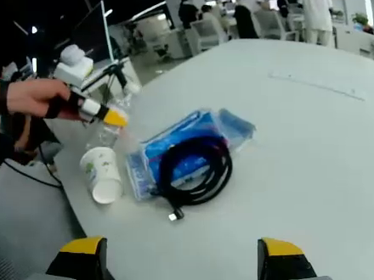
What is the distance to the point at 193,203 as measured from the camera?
0.219 meters

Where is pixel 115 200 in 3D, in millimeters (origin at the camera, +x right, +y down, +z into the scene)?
(-116, 99, 267)

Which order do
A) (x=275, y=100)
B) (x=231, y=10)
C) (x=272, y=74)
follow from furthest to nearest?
(x=231, y=10)
(x=272, y=74)
(x=275, y=100)

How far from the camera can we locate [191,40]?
298.3 centimetres

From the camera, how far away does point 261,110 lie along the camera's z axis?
13.68 inches

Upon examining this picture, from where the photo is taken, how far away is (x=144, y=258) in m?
0.180

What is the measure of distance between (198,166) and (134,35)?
501.4 cm

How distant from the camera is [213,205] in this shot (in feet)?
0.713

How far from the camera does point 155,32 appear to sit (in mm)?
4033

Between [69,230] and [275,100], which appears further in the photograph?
[275,100]

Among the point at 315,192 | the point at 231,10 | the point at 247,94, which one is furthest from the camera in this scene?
the point at 231,10

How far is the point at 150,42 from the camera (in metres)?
4.110

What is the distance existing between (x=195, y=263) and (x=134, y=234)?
0.094 meters

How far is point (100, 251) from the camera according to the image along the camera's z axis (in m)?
0.078

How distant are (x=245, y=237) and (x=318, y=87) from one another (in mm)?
425

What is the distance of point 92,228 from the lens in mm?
231

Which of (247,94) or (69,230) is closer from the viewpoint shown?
(69,230)

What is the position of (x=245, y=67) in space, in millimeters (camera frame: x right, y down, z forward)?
(205, -253, 565)

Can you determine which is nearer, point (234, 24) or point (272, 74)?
point (272, 74)

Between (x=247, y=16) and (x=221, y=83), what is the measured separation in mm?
2465

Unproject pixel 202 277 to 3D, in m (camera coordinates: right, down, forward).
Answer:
(0.018, 0.145, 0.149)

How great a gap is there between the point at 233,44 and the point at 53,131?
65.47 inches

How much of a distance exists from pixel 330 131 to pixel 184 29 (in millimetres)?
3365
